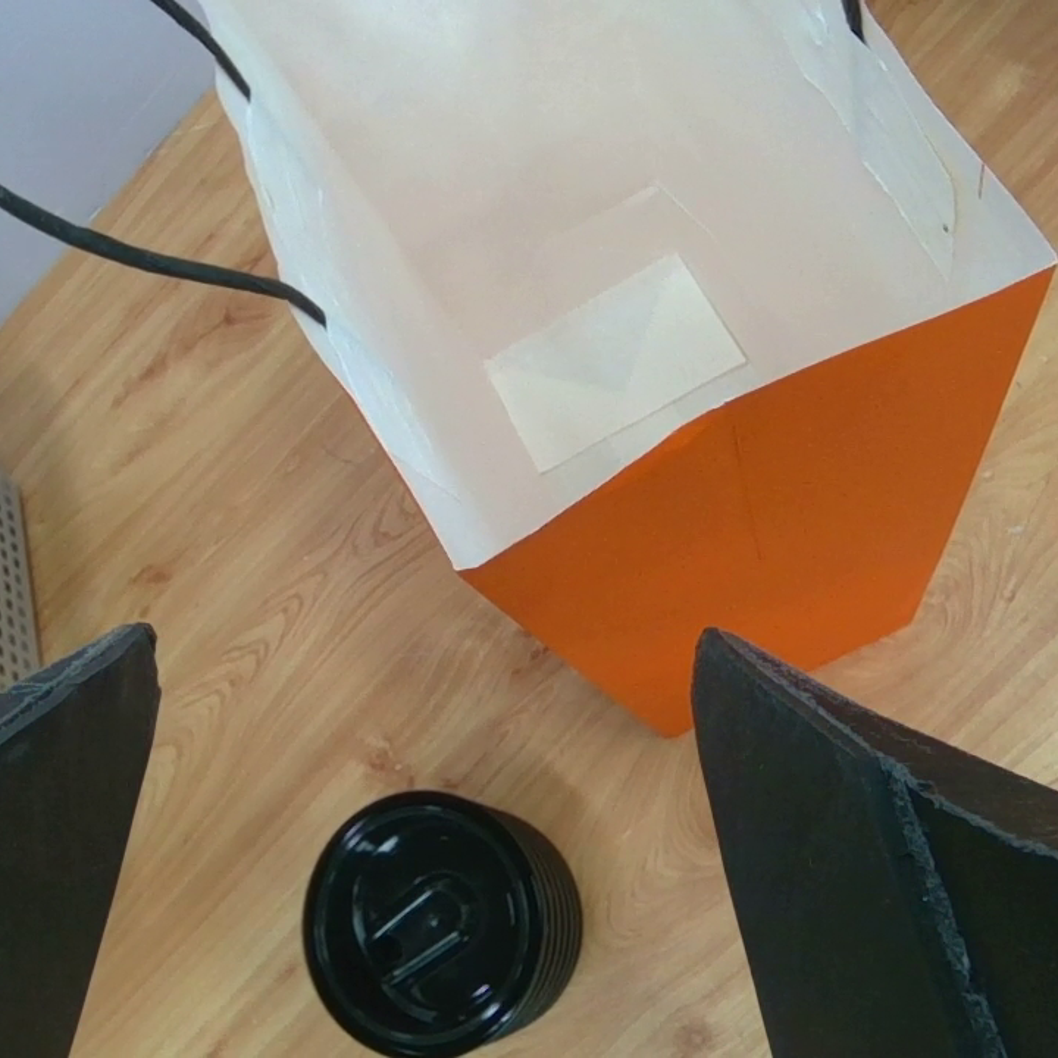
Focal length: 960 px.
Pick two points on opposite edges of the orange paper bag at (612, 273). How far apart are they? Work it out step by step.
True size ~ 11.9 cm
Opposite edges: (374, 428), (915, 79)
Size in the image = sqrt((915 - 374)**2 + (428 - 79)**2) = 644 px
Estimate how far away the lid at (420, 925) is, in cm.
35.1
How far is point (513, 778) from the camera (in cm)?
42.7
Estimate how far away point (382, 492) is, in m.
0.495
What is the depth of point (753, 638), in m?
0.304
